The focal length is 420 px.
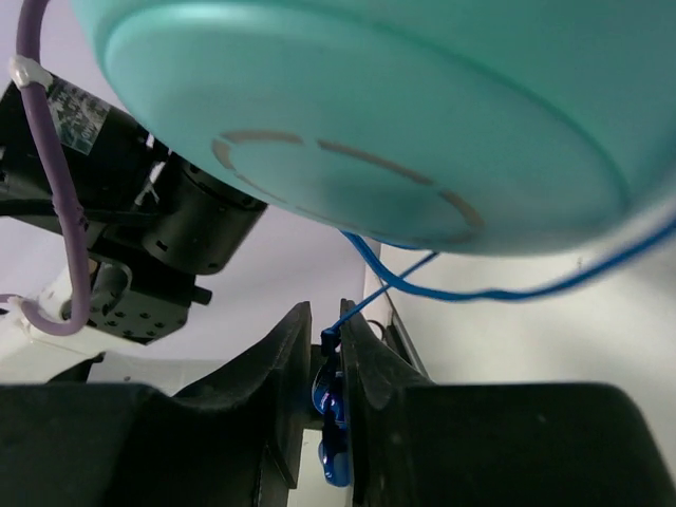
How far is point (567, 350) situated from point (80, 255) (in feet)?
0.78

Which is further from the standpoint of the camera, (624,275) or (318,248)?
(318,248)

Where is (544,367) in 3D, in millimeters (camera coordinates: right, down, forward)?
(108, 58, 219)

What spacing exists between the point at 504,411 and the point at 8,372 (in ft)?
1.42

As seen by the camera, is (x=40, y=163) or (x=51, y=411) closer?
(x=51, y=411)

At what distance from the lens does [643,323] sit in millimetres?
156

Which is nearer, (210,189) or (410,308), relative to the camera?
(210,189)

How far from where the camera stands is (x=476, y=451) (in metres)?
0.03

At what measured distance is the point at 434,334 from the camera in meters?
0.39

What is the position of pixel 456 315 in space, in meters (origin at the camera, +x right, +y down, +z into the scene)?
(0.095, 0.048, 0.339)

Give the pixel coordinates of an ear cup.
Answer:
(370,107)

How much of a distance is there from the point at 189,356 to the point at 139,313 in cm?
59.1

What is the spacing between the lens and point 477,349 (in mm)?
301

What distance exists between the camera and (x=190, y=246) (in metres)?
0.22

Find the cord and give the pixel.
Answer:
[475,294]

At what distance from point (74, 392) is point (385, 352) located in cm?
7.2

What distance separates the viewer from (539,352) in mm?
224

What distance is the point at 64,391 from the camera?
3.4cm

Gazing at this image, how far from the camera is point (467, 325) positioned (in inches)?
12.60
